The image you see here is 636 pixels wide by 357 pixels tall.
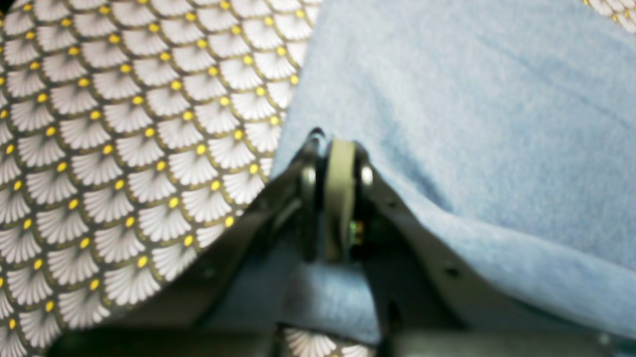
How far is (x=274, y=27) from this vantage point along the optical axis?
0.767ft

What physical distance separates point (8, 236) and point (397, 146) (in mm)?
261

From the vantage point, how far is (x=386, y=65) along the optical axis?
0.767 ft

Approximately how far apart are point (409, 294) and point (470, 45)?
250 millimetres

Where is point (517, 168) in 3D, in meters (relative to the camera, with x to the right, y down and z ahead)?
(0.158, -0.008, 0.224)

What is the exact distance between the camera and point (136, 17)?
0.23 meters

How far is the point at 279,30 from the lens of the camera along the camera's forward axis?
0.767 ft

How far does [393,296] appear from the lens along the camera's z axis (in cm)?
7.7

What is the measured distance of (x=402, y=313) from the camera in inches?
2.75

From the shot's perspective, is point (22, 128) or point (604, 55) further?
point (604, 55)

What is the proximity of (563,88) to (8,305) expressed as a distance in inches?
17.02

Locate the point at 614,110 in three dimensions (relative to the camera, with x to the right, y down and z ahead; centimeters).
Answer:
(26.2, -6.0, 24.4)

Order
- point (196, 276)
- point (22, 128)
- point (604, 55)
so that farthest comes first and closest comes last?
point (604, 55) → point (22, 128) → point (196, 276)

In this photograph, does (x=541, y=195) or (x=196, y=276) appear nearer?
(x=196, y=276)

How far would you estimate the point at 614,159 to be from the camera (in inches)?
9.21

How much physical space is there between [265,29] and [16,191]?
20.2cm

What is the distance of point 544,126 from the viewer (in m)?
0.23

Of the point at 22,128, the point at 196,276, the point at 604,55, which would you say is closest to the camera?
the point at 196,276

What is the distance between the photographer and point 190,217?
0.641ft

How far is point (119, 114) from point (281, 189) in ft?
0.58

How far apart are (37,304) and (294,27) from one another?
10.02 inches

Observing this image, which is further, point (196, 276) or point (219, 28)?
point (219, 28)

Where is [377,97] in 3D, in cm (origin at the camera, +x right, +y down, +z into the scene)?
(4.6, -6.3, 22.6)
